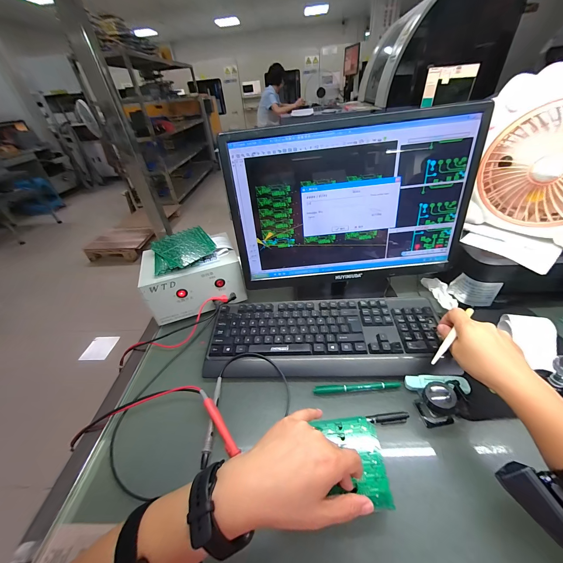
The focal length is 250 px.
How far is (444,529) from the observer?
280mm

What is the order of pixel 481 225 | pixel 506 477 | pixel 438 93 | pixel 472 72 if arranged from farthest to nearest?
pixel 438 93 > pixel 472 72 > pixel 481 225 > pixel 506 477

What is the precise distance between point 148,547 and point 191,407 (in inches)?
8.46

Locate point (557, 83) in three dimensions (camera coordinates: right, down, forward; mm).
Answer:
(430, -309, 386)

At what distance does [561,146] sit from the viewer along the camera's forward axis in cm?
47.8

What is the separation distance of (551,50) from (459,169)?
2334 millimetres

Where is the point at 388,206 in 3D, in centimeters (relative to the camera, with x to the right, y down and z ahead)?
(20.0, -14.0, 46.2)

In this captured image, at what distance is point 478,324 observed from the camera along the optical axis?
13.18 inches

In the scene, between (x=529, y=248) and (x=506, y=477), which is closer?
(x=506, y=477)

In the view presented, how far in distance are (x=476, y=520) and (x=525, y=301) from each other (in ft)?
1.379

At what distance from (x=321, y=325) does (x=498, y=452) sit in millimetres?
289

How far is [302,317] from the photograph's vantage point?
0.493 m

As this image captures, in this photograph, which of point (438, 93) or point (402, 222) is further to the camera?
point (438, 93)

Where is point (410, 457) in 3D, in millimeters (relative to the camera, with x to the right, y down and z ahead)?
(173, 236, 332)

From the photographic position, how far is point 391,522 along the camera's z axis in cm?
28.5

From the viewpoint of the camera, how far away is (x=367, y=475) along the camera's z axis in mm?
288

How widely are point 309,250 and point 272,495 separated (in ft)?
2.209

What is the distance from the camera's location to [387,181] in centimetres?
44.0

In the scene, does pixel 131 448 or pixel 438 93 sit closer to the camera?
pixel 131 448

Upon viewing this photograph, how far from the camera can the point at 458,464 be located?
1.053ft

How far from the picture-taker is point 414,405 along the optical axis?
1.245 ft

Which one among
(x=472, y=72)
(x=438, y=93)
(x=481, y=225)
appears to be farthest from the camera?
(x=438, y=93)

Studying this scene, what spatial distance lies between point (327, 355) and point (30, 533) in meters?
0.445
